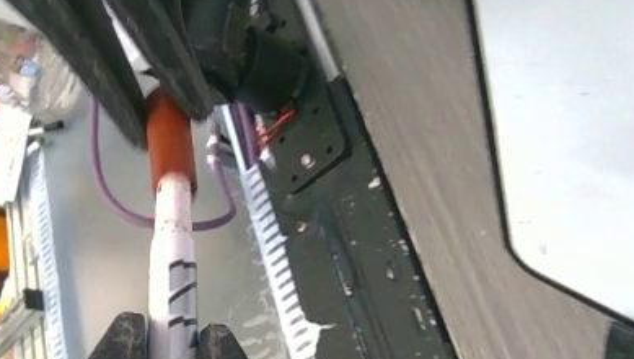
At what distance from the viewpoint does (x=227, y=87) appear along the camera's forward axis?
1.769ft

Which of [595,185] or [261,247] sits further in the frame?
[261,247]

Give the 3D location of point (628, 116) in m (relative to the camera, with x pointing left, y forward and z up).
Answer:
(-0.118, 0.302, 0.023)

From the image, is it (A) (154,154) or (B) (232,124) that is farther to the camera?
(B) (232,124)

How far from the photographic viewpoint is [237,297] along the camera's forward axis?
60.6cm

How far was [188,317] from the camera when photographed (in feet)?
0.434

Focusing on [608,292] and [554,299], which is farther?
[554,299]

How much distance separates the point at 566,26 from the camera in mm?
298

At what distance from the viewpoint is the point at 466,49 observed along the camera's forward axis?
0.512 m

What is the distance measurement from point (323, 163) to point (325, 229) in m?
0.052

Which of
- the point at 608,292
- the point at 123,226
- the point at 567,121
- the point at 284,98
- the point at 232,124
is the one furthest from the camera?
the point at 123,226

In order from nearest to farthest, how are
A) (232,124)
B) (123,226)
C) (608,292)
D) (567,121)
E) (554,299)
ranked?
(567,121), (608,292), (554,299), (232,124), (123,226)

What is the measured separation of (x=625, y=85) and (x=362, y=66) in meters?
0.298

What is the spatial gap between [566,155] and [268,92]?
29.3 centimetres

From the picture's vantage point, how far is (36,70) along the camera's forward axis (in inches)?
33.91

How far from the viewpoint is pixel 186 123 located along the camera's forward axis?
18.0cm

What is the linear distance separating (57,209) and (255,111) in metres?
0.404

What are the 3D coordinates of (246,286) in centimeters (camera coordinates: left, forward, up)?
(6.1, 60.1, -9.2)

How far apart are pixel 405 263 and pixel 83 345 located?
1.434 feet

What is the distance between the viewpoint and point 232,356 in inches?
4.43

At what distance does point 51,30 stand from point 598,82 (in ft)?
0.719

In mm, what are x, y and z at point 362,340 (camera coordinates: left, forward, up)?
(-31, 509, -115)

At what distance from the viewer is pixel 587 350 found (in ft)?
1.344
